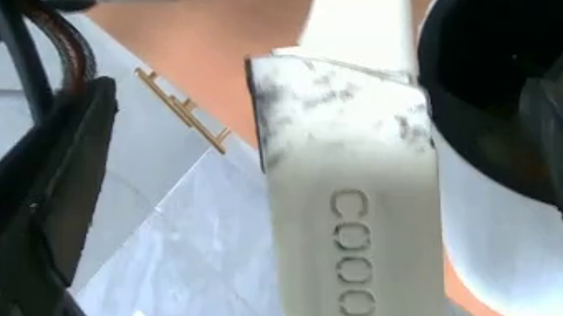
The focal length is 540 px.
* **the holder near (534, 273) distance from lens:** 10.4 inches
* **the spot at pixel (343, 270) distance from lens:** 5.7 inches
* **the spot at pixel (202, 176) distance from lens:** 61.4 inches
